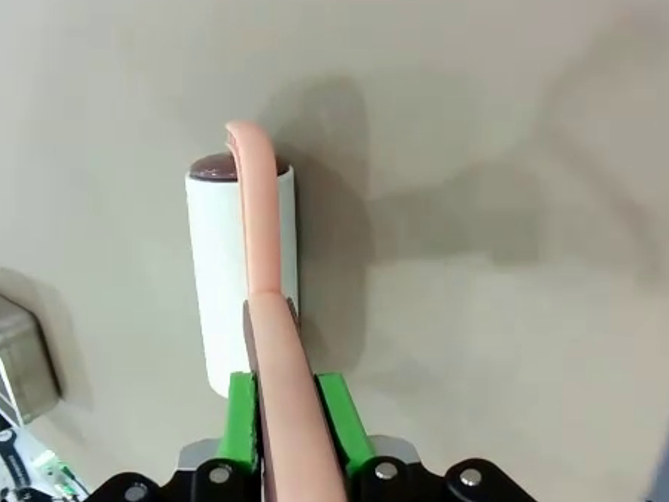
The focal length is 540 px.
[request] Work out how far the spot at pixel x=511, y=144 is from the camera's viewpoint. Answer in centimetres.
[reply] 17.4 centimetres
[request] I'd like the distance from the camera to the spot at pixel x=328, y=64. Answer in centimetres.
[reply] 20.6 centimetres
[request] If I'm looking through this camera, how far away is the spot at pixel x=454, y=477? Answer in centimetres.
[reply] 10.7 centimetres
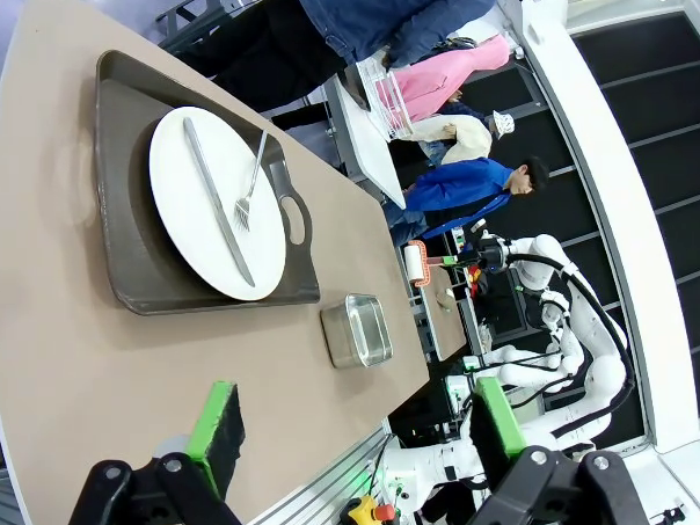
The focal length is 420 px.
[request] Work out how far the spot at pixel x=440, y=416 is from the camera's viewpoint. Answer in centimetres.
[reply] 197.9 centimetres
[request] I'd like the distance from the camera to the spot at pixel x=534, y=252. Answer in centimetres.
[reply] 115.2 centimetres
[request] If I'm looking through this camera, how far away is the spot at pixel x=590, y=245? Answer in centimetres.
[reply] 444.5 centimetres
